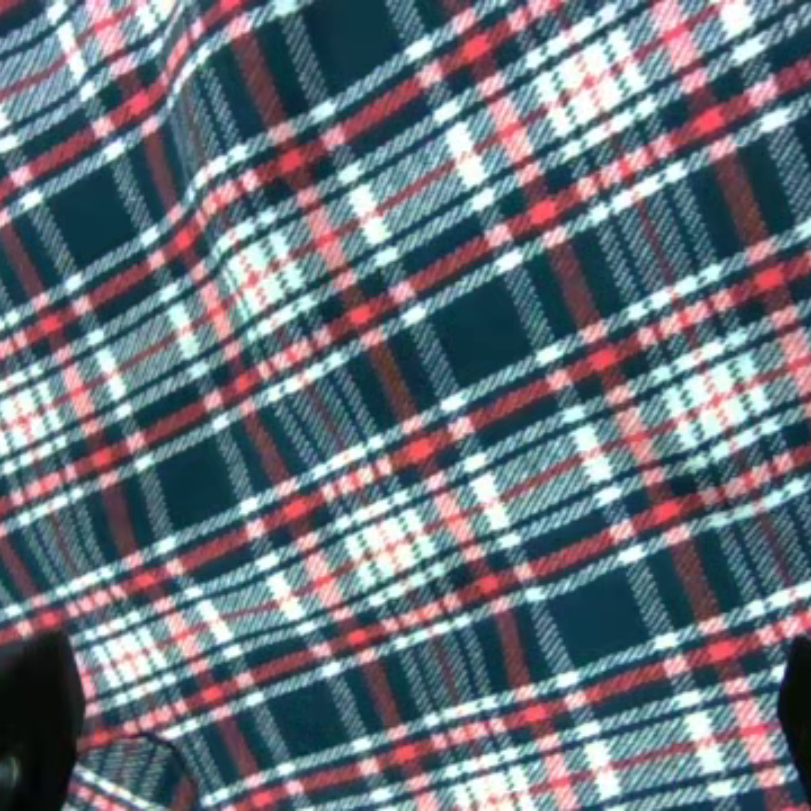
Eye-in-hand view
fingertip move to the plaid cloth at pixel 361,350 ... 2.2 cm to the left, 0.8 cm up, 9.7 cm forward
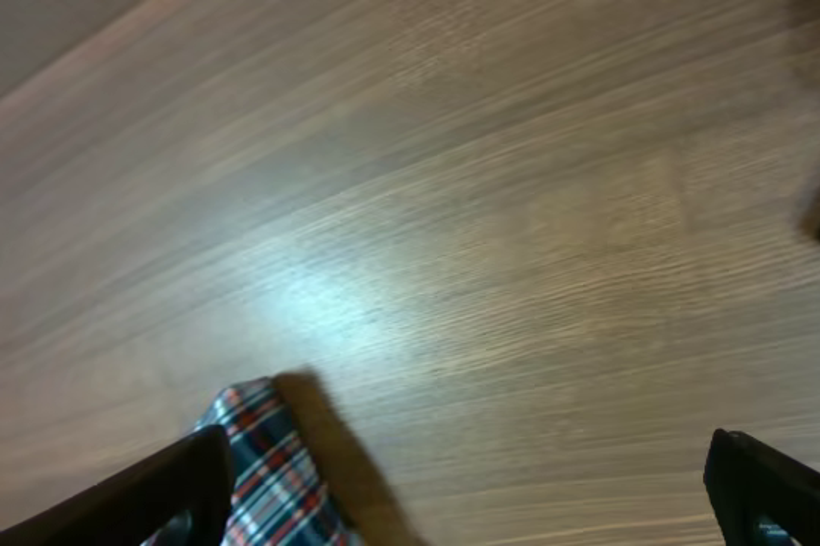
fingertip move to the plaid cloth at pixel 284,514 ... 13.8 cm to the left, 22.6 cm down, 16.7 cm forward
